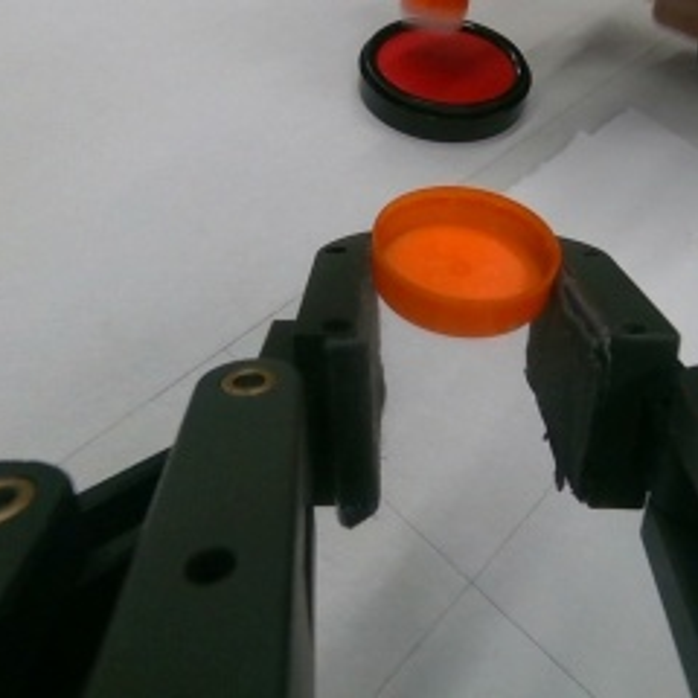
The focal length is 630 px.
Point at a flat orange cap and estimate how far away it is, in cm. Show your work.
Position in the image: (466, 263)
Opposite edges: (373, 261), (559, 261)
Apparent size = 559 − 373 = 186 px
Physical size ≈ 3.2 cm
Depth = focal length × physical size ÷ apparent size = 630 × 3.2 ÷ 186 = 10.8 cm
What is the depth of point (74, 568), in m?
0.06
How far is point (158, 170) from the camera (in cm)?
21.8
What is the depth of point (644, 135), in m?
0.26
